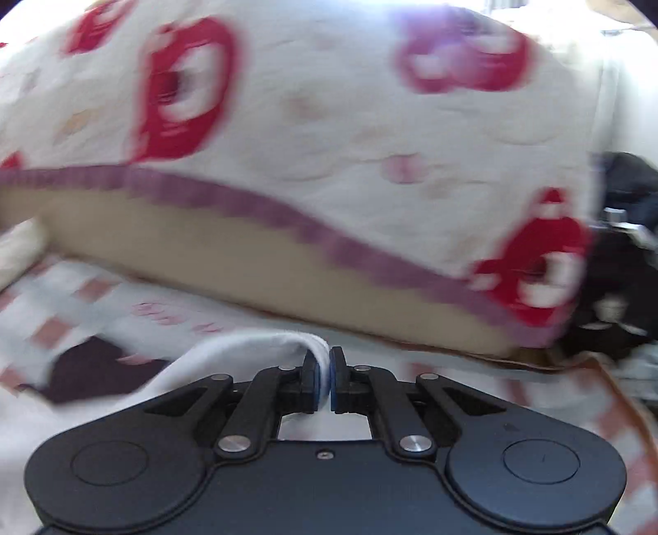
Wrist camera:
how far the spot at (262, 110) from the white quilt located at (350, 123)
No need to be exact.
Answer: The distance is about 129 mm.
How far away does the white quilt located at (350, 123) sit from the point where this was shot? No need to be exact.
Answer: Maybe 395 mm.
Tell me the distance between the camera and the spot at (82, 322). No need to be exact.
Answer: That's 365 mm.
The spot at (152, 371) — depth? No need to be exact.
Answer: Looks like 340 mm.
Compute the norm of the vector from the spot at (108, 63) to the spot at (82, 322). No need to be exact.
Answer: ~457 mm
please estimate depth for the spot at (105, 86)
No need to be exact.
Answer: Around 360 mm.
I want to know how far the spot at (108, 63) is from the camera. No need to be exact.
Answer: 340 mm from the camera.
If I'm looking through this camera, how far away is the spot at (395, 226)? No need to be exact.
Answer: The spot at (395, 226) sits about 426 mm away.
